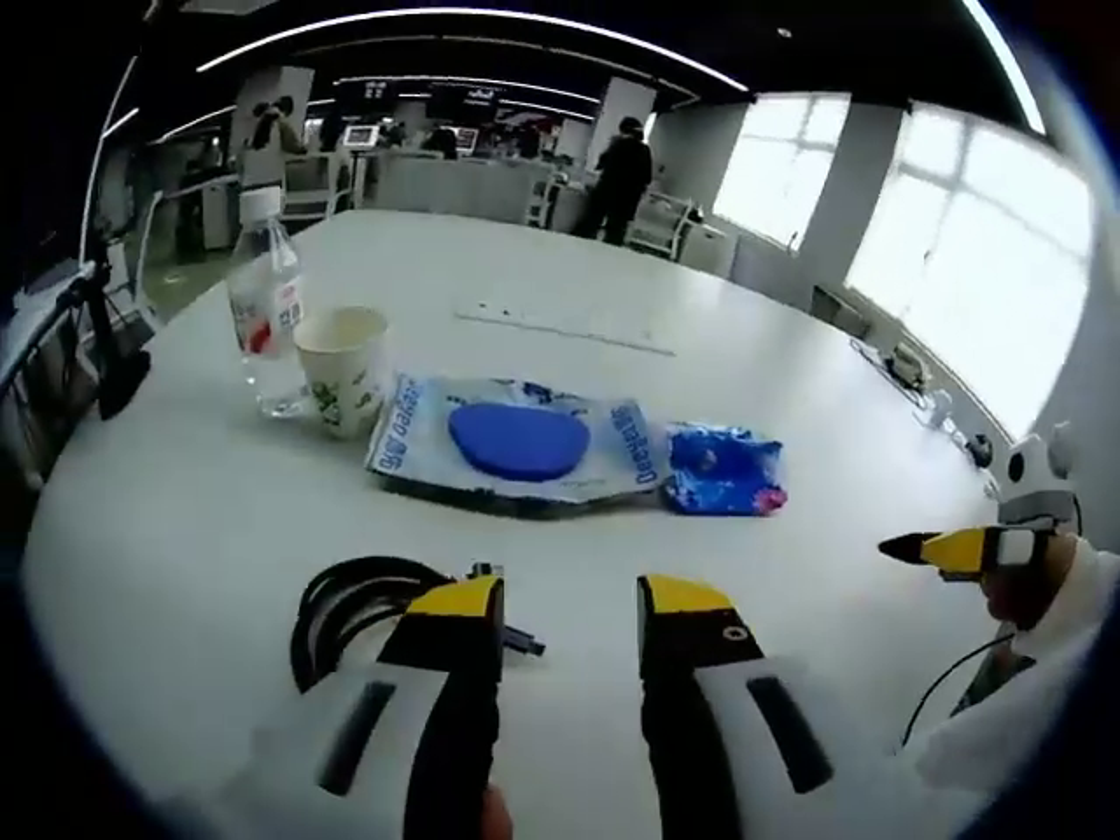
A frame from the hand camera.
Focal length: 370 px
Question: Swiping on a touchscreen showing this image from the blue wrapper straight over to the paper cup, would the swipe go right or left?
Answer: left

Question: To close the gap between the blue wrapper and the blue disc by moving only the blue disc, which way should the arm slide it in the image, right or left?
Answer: right

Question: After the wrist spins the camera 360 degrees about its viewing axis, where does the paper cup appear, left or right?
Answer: left

